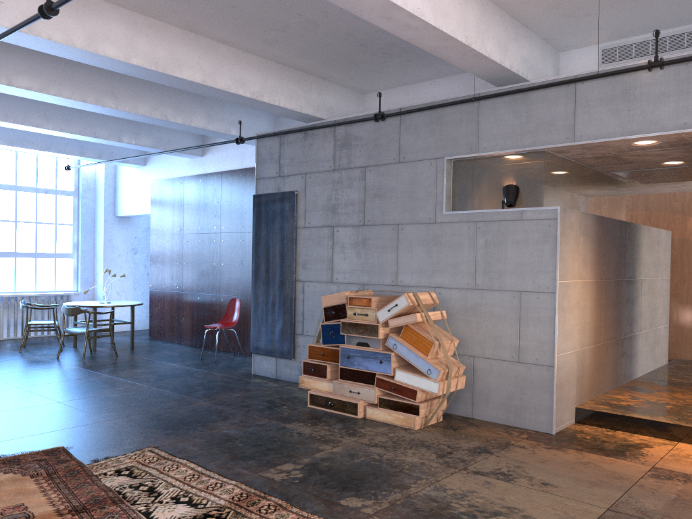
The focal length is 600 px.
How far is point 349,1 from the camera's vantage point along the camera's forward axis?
4.32m

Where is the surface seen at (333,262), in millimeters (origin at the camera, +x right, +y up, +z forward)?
(-471, 125, 7422)

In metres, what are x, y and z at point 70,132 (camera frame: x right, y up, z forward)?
(-4.56, 2.12, 9.06)

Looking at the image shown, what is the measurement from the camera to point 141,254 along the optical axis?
1341cm

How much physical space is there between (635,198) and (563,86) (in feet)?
16.4

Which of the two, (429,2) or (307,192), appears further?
(307,192)

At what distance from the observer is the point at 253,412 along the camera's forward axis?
625cm

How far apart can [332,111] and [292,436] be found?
4430 mm

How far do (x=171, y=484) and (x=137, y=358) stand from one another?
19.2 feet

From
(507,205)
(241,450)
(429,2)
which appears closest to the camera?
(429,2)

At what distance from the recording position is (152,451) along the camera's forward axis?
15.9 feet

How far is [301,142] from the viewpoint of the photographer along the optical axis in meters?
7.77

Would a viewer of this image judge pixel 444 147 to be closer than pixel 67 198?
Yes

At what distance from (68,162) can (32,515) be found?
982cm

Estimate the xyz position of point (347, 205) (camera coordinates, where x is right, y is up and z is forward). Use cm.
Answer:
(-29, 82, 727)

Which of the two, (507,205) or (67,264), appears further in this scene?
(67,264)

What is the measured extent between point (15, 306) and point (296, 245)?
7.10 meters

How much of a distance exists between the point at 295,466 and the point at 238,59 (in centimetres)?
454

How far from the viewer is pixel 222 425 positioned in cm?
574

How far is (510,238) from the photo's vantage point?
19.4ft

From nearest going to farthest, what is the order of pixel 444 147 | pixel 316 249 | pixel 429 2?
pixel 429 2, pixel 444 147, pixel 316 249

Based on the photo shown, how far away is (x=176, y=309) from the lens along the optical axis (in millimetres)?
11387

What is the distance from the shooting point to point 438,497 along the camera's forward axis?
13.3 ft
